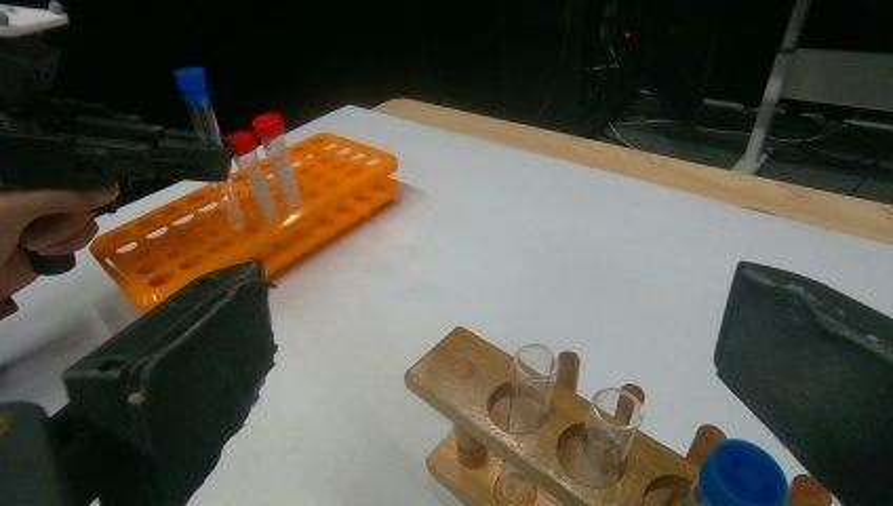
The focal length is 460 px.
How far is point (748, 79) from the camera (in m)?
1.854
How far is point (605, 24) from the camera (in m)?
1.879
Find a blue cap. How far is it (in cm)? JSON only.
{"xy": [742, 479], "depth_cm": 10.8}
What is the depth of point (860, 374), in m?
0.061
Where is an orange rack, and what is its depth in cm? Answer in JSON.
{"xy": [177, 243], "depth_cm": 35.8}
